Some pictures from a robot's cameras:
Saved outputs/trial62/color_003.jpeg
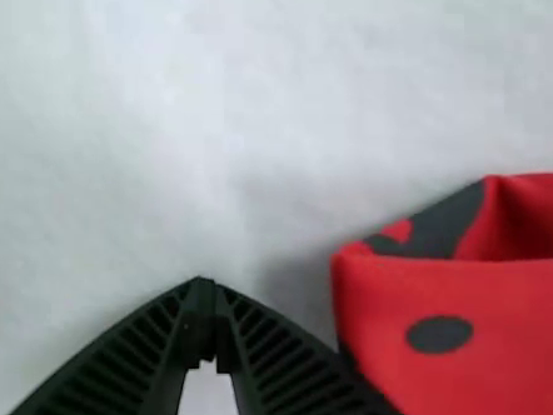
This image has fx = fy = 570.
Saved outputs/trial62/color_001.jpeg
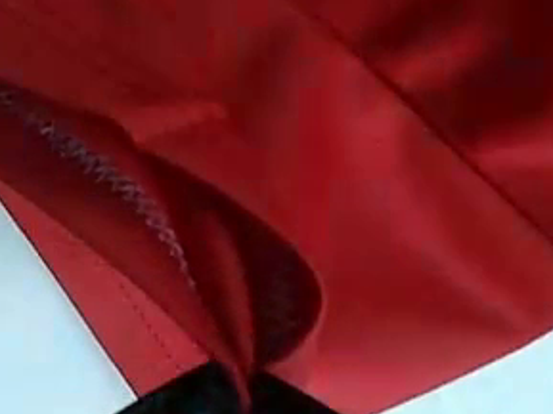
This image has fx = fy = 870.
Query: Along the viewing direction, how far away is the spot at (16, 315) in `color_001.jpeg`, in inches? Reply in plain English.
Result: The camera sees the spot at (16, 315) in `color_001.jpeg` at a depth of 7 in.
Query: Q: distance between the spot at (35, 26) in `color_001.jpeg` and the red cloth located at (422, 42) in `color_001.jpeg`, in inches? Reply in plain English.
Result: The spot at (35, 26) in `color_001.jpeg` and the red cloth located at (422, 42) in `color_001.jpeg` are 3 in apart.
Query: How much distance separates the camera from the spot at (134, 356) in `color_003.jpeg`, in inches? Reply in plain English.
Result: From where the picture was taken, the spot at (134, 356) in `color_003.jpeg` is about 4 in away.
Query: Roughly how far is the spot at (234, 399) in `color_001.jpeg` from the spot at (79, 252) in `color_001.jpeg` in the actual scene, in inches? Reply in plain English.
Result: As the crow flies, the spot at (234, 399) in `color_001.jpeg` to the spot at (79, 252) in `color_001.jpeg` is 3 in.
